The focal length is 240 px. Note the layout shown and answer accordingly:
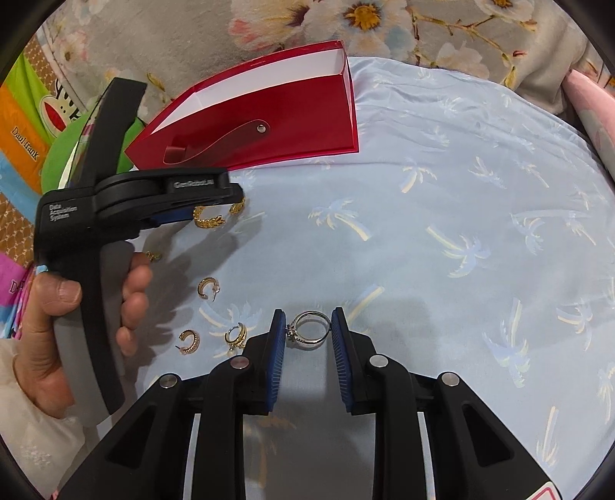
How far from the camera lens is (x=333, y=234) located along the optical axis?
17.9 centimetres

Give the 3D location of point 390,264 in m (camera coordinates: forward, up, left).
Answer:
(0.153, -0.004, -0.054)

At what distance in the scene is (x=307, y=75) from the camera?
1.164ft

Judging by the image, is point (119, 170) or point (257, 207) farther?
point (119, 170)

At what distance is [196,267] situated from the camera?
190mm

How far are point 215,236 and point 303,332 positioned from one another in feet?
0.42

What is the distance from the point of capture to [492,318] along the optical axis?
0.11m

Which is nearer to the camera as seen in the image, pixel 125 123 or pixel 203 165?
pixel 125 123

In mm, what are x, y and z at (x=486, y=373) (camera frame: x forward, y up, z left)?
(95, -65, -100)

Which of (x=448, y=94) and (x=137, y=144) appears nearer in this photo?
(x=137, y=144)

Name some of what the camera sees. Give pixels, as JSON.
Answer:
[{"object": "silver ring", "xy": [309, 330]}]

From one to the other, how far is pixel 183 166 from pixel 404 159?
24.6cm

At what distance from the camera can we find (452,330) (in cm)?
11.7

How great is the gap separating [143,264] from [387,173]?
0.718ft

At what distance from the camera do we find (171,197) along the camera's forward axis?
4.37 inches

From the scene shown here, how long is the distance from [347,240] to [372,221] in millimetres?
27

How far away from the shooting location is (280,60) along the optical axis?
327 millimetres

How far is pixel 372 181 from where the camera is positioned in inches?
8.16
